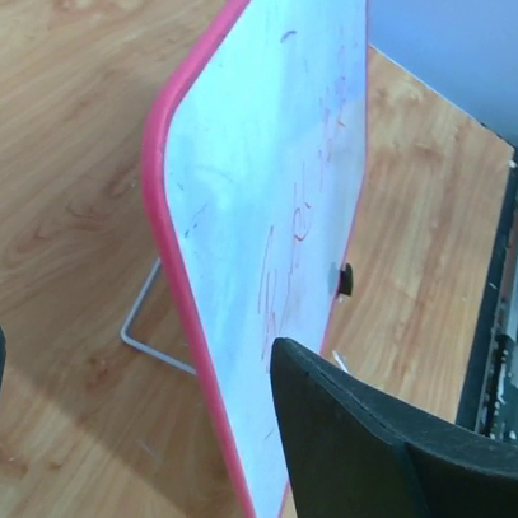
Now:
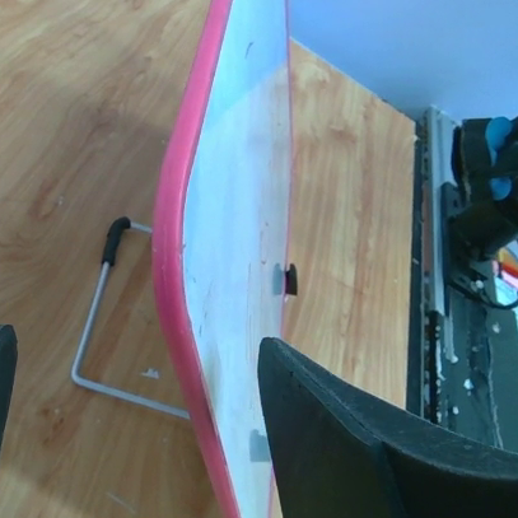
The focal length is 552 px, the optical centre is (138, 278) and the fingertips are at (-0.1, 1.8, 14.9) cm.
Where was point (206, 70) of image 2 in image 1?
[214, 32]
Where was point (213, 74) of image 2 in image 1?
[219, 35]
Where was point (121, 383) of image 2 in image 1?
[166, 348]
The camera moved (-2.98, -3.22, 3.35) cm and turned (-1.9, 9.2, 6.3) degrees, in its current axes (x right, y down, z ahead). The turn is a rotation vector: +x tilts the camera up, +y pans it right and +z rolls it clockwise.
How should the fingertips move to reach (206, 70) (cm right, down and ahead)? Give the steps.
In image 1: (214, 32)
Lens distortion: small
With the camera's turn undone = (214, 32) rotated by (1.9, -9.2, -6.3) degrees = (97, 9)
Parallax in x = 97 - 206 = -109 px
Pixels from centre = 97 - 138 = -41 px
Depth = (focal length * move right - pixels from centre * move ahead) / parallax = (552 * (-2.98) - (-41) * 3.35) / (-109) = (-1644.96 - (-137.35)) / (-109) = -1507.61 / (-109) = 13.8 cm
Right of the camera = (x - centre x) * depth / focal length = (206 - 138) * 13.8 / 552 = 1.7 cm
Down from the camera = (y - centre y) * depth / focal length = (70 - 278) * 13.8 / 552 = -5.2 cm
Offset = (right, down, depth) - fingertips = (1.7, -5.2, 13.8) - (-0.1, 1.8, 14.9) = (1.8, -7.0, -1.1) cm
Would closing now pinch that exact spot? no
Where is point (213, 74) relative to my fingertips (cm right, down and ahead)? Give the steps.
In image 1: (219, 35)
Lens distortion: small
With the camera's turn undone = (219, 35) rotated by (1.9, -9.2, -6.3) degrees = (102, 12)
Parallax in x = 102 - 213 = -111 px
Pixels from centre = 102 - 138 = -36 px
Depth = (focal length * move right - pixels from centre * move ahead) / parallax = (552 * (-2.98) - (-36) * 3.35) / (-111) = (-1644.96 - (-120.6)) / (-111) = -1524.36 / (-111) = 13.7 cm
Right of the camera = (x - centre x) * depth / focal length = (213 - 138) * 13.7 / 552 = 1.9 cm
Down from the camera = (y - centre y) * depth / focal length = (74 - 278) * 13.7 / 552 = -5.1 cm
Offset = (right, down, depth) - fingertips = (1.9, -5.1, 13.7) - (-0.1, 1.8, 14.9) = (2.0, -6.9, -1.2) cm
Would closing now pinch that exact spot? no
